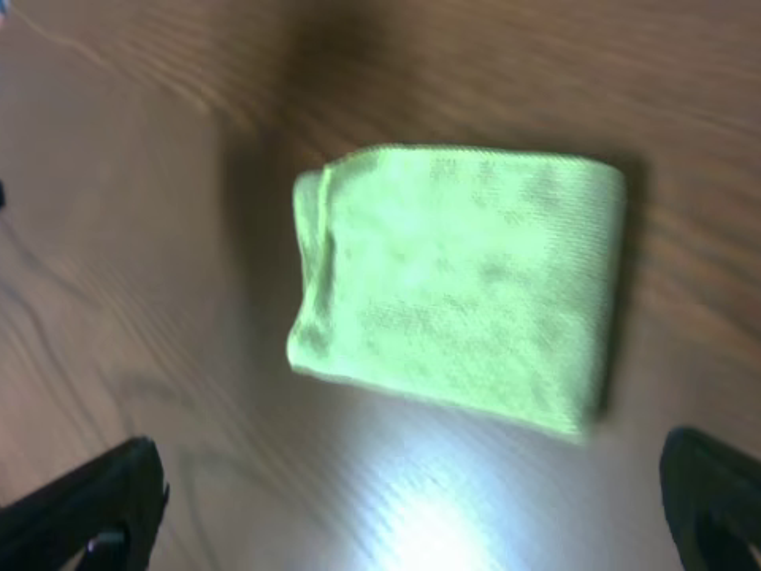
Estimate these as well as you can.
how far is the cloth at x=458, y=238 off the gripper centerline, left or right (inches)? Answer in JSON. Positive means right. -> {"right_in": 1.0}
How far must I push the gripper forward so the fingertips line up with the cloth at x=458, y=238 (inches)? Answer in JSON. -> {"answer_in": 5.5}
